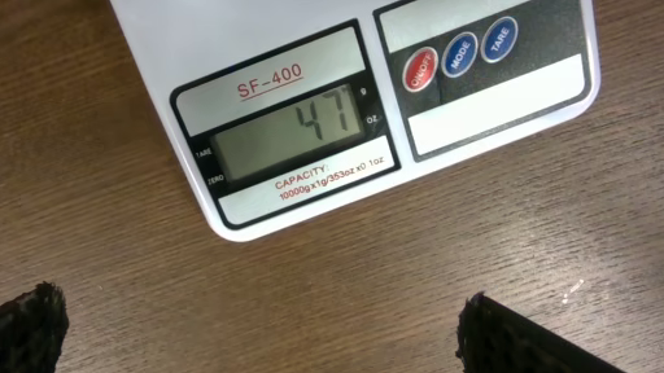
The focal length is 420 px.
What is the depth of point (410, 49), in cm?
14.5
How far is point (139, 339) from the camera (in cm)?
18.2
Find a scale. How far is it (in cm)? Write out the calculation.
Pixel: (354, 56)
Opposite edges: (147, 86), (598, 86)
Span in pixels = 598 - 147 = 451 px
True span: about 16.2 cm
Depth = focal length * true span / span in pixels = 420 * 16.2 / 451 = 15.1 cm
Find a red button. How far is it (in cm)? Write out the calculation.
Pixel: (420, 66)
Opposite edges: (411, 90), (429, 47)
Span in pixels = sqrt((429 - 411)^2 + (90 - 47)^2) = 47 px
True span: about 1.6 cm
Depth = focal length * true span / span in pixels = 420 * 1.6 / 47 = 14.3 cm
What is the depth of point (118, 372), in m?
0.184
